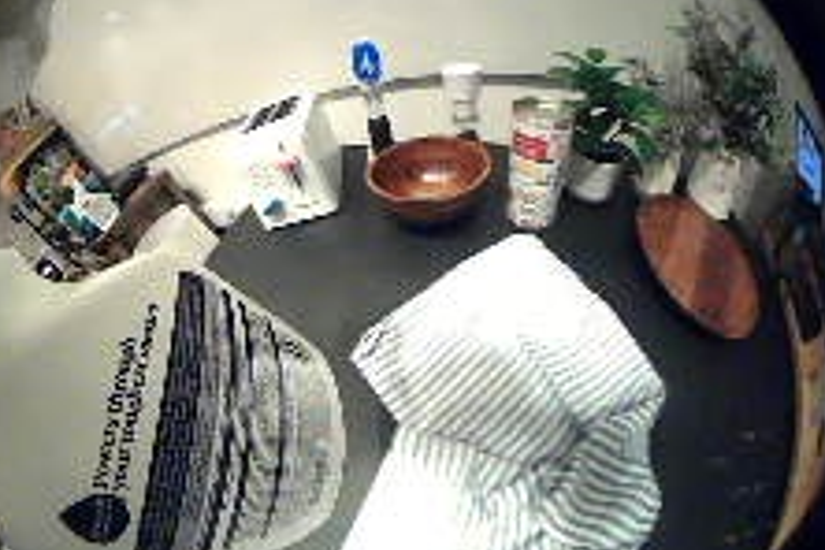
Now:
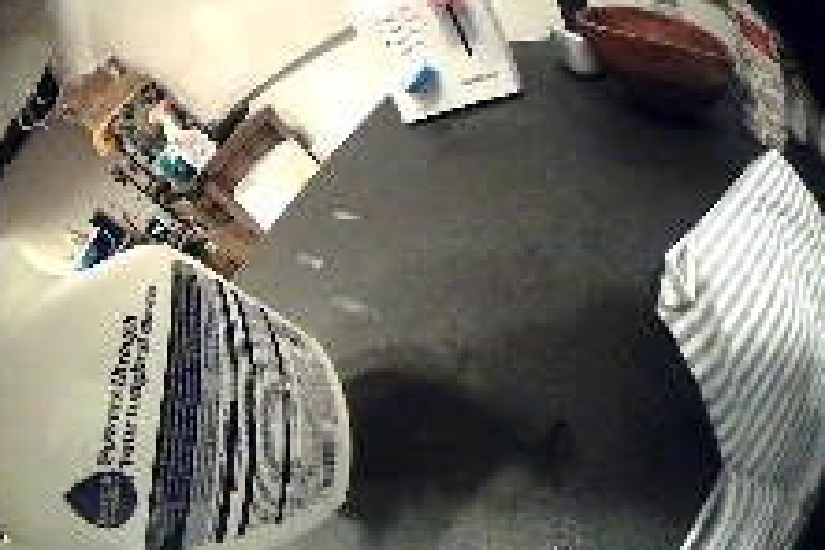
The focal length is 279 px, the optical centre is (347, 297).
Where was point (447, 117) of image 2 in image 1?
[290, 228]
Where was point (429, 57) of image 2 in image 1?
[277, 193]
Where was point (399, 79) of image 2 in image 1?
[259, 204]
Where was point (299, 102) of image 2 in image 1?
[191, 169]
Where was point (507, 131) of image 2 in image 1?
[321, 245]
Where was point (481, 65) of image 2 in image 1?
[309, 196]
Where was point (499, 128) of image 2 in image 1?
[318, 242]
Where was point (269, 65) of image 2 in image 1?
[168, 134]
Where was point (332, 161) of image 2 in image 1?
[217, 251]
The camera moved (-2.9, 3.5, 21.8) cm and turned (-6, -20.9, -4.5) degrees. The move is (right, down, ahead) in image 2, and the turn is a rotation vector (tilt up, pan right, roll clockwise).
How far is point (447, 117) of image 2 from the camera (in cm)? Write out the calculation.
Same point in image 1: (290, 228)
Lens distortion: too large to triangulate
Estimated depth ≈ 31.4 cm
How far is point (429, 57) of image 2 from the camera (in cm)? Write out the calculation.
Same point in image 1: (277, 193)
Lens distortion: too large to triangulate
Estimated depth ≈ 25.4 cm
